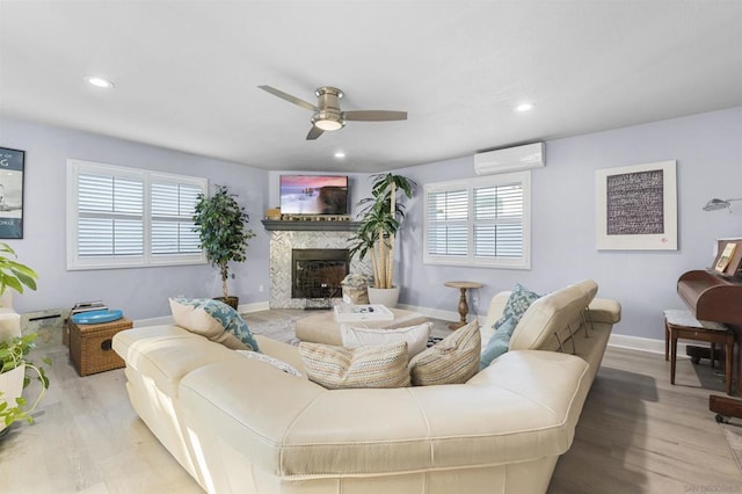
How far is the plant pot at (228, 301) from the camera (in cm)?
503.9
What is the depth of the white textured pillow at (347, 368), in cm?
120.0
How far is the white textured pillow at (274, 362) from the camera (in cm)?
149.2
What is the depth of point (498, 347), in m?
1.832
